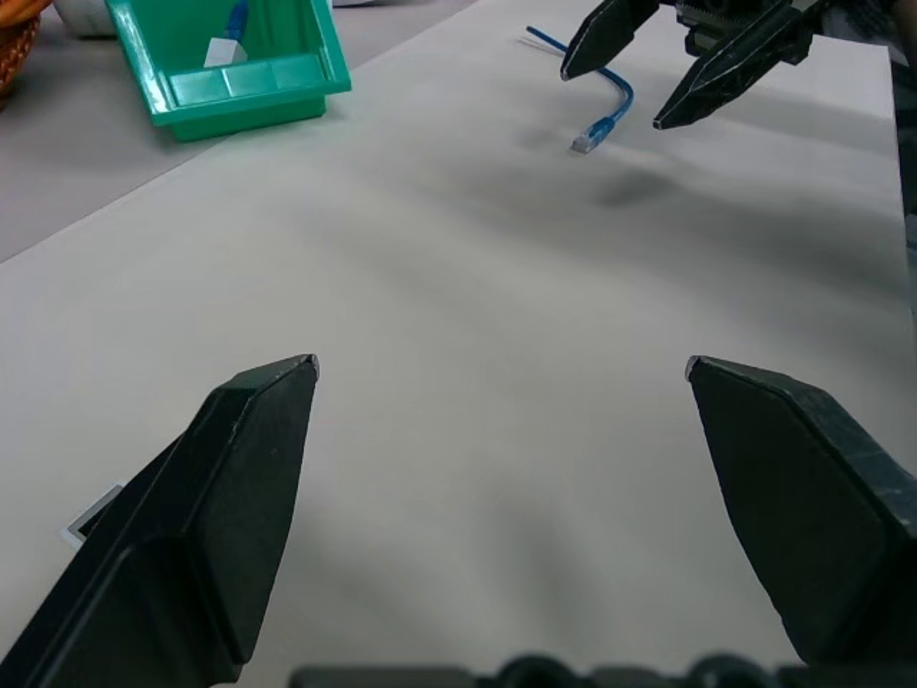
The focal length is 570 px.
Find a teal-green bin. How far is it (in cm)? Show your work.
Pixel: (294, 65)
Endpoints: (133, 70), (347, 70)
Apparent size = 347 - 133 = 214 px
Physical size ≈ 12.3 cm
Distance = focal length × physical size / apparent size = 570 × 12.3 / 214 = 32.8 cm
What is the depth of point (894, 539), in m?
0.059
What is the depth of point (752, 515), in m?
0.082
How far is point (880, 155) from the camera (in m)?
0.373
